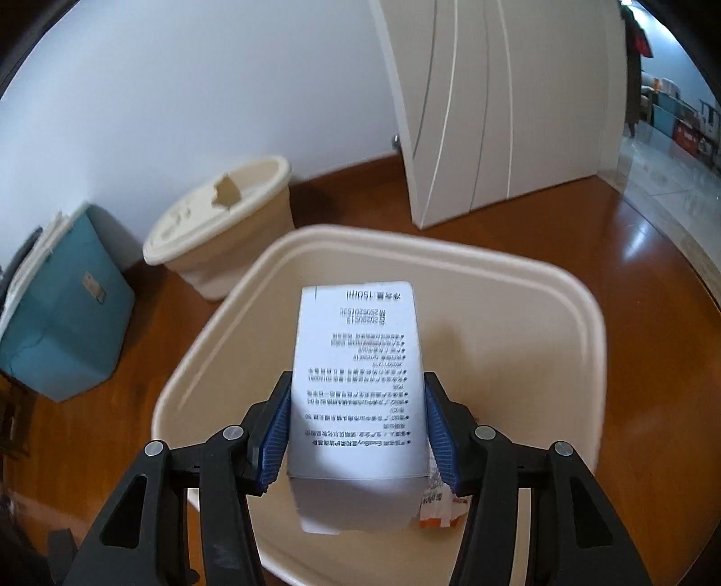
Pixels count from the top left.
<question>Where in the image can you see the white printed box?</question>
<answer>(355,374)</answer>
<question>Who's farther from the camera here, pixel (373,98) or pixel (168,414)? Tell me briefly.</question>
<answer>It's pixel (373,98).</answer>
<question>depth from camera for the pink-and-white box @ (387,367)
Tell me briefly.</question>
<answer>This photo doesn't show any pink-and-white box.</answer>
